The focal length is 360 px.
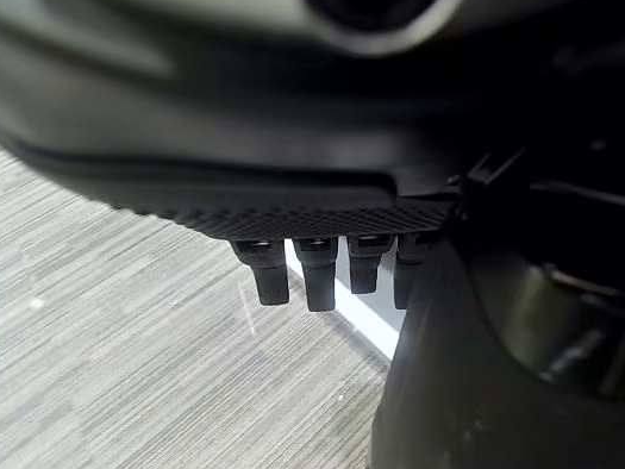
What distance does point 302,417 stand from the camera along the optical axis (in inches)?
18.20

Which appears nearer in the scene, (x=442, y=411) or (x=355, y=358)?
(x=442, y=411)

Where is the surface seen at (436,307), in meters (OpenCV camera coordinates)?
(0.021, 0.013, 0.060)

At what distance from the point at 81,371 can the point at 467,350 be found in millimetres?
615

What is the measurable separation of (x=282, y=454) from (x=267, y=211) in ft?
1.50

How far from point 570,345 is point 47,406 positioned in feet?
2.08

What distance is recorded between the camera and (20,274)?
650 mm

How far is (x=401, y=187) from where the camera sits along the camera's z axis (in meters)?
0.06

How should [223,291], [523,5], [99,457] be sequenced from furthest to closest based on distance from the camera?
1. [223,291]
2. [99,457]
3. [523,5]

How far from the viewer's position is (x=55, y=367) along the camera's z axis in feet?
1.76

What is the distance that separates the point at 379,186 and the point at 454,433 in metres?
0.04

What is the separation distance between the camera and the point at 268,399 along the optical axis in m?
0.48

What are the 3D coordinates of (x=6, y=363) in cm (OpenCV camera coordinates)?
(-43.4, 18.6, 54.3)

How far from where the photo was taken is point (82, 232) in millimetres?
710

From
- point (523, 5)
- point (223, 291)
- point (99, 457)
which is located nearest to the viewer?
point (523, 5)

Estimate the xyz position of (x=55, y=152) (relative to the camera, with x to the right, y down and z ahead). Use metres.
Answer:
(-0.039, -0.012, 0.060)

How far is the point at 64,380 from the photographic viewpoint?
52.1 cm

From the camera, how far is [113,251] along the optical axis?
0.68 metres

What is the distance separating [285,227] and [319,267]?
6.8 centimetres

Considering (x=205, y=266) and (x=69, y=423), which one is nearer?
(x=69, y=423)

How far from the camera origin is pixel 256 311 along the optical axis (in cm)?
57.5

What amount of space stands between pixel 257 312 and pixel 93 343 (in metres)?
0.24

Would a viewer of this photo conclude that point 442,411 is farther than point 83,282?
No
